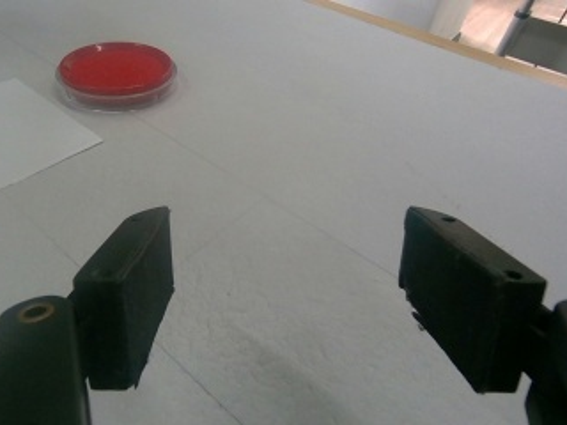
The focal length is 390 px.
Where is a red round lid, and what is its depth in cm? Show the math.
Position in the image: (116, 68)
Edge pixels: (59, 69), (172, 69)
Size in the image = 172 − 59 = 113 px
True size ≈ 7.4 cm
Depth = focal length × true size ÷ size in the image = 390 × 7.4 ÷ 113 = 25.5 cm
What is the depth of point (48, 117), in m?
0.239
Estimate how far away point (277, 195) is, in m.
0.206
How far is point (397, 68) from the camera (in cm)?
33.6
